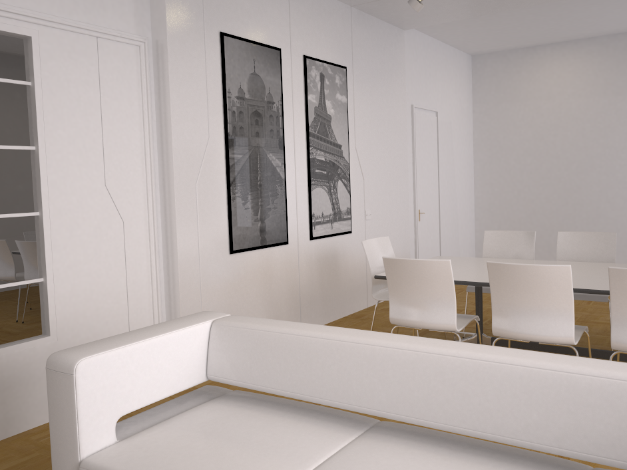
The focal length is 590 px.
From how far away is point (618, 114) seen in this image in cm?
871

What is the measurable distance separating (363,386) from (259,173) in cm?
321

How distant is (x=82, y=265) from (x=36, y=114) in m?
1.00

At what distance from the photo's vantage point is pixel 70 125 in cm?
379

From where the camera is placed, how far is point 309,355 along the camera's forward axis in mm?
2253

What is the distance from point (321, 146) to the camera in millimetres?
5840

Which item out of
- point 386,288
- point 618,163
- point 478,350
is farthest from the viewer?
point 618,163

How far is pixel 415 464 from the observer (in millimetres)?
1879

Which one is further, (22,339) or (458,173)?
(458,173)

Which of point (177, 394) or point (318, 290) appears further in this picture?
point (318, 290)

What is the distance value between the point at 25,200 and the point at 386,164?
4.36m

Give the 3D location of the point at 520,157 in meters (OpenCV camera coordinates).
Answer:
(3.39, -1.26, 9.57)

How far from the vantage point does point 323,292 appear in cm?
595

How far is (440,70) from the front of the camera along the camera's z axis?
878cm

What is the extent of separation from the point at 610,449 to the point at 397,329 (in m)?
4.04

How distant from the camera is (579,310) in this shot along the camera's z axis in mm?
6168

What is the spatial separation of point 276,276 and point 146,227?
1414 millimetres

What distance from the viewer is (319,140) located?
19.1ft

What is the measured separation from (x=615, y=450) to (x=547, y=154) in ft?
27.6

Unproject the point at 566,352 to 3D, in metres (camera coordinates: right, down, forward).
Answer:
(1.83, 0.85, 4.28)

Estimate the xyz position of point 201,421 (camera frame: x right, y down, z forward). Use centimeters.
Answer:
(-43, 72, 231)

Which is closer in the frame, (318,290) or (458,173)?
(318,290)

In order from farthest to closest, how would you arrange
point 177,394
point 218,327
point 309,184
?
1. point 309,184
2. point 177,394
3. point 218,327
